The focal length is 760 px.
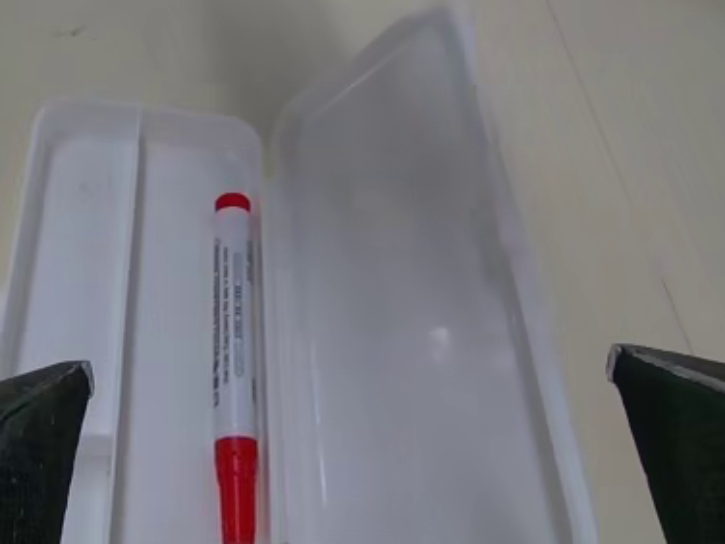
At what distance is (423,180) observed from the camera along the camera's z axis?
9.39 inches

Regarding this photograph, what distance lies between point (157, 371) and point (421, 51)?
140 mm

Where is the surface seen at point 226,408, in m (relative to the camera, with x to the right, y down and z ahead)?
(-0.044, 0.044, 0.240)

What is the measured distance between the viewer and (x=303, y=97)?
299mm

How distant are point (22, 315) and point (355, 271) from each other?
4.52 inches

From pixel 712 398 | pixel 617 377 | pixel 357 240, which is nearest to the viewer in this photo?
pixel 712 398

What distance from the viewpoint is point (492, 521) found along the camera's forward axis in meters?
0.181

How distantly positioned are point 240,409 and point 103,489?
0.160 ft

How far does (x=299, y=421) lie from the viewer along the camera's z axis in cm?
23.9

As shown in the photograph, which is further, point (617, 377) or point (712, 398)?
point (617, 377)

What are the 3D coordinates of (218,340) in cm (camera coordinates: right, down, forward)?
(-4.9, 2.3, 25.5)

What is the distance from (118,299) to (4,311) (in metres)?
0.038

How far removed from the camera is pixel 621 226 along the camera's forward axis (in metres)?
0.371

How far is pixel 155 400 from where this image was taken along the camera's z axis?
244 millimetres

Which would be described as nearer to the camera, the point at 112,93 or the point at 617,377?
the point at 617,377

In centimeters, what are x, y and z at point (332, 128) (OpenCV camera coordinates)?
(-1.1, -5.3, 28.3)

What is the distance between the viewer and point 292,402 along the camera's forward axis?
0.799 ft

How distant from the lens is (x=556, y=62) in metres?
0.425

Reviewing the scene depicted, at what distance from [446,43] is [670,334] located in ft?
0.563

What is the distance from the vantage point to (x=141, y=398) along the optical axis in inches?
9.57

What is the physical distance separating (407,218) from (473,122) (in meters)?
0.034

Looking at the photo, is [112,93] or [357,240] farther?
[112,93]

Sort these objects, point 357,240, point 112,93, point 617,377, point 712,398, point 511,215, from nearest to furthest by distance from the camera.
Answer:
1. point 712,398
2. point 617,377
3. point 511,215
4. point 357,240
5. point 112,93
